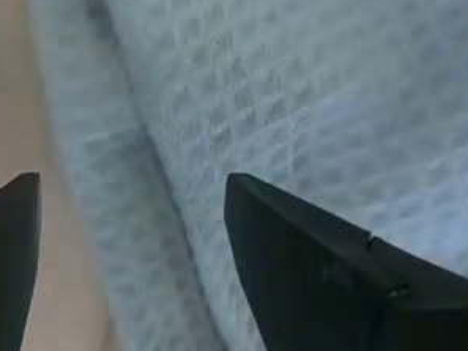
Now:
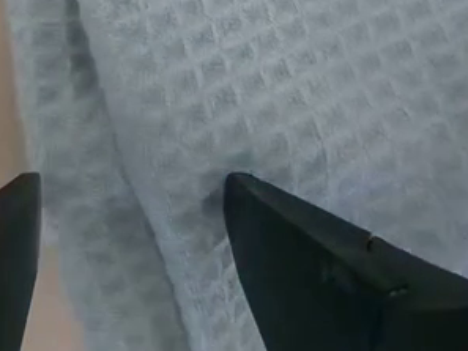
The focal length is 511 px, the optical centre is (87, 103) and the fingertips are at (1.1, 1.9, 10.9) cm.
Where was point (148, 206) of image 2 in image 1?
[163, 152]
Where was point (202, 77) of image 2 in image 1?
[205, 23]
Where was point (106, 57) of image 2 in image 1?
[117, 10]
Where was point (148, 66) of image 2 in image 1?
[160, 16]
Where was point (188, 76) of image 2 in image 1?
[193, 23]
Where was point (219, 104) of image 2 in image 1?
[221, 52]
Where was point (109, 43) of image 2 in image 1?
out of view
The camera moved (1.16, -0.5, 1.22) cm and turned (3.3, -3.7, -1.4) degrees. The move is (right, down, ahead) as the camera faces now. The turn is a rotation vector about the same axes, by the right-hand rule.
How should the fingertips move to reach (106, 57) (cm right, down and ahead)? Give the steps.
Same point in image 1: (117, 10)
Lens distortion: small
With the camera's turn undone = (117, 10) rotated by (-3.3, 3.7, 1.4) degrees = (152, 41)
Parallax in x = 152 - 106 = 46 px
Pixels from centre = 152 - 87 = 65 px
Depth = (focal length * move right - pixels from centre * move ahead) / parallax = (511 * 1.16 - 65 * 1.22) / 46 = (592.76 - 79.3) / 46 = 513.46 / 46 = 11.2 cm
Right of the camera = (x - centre x) * depth / focal length = (106 - 87) * 11.2 / 511 = 0.4 cm
Down from the camera = (y - centre y) * depth / focal length = (57 - 103) * 11.2 / 511 = -1.0 cm
From the fingertips = (right, down, depth) - fingertips = (0.4, -1.0, 11.2) - (1.1, 1.9, 10.9) = (-0.7, -2.9, 0.3) cm
Between the fingers? no
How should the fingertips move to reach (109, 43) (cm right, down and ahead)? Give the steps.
Same point in image 1: out of view, so can't triangulate
Depth by eye ≈ 11.3 cm
Right of the camera = (x - centre x) * depth / focal length = (109 - 87) * 11.3 / 511 = 0.5 cm
Down from the camera = (y - centre y) * depth / focal length = (43 - 103) * 11.3 / 511 = -1.3 cm
From the fingertips = (right, down, depth) - fingertips = (0.5, -1.3, 11.3) - (1.1, 1.9, 10.9) = (-0.6, -3.2, 0.4) cm
Between the fingers? no
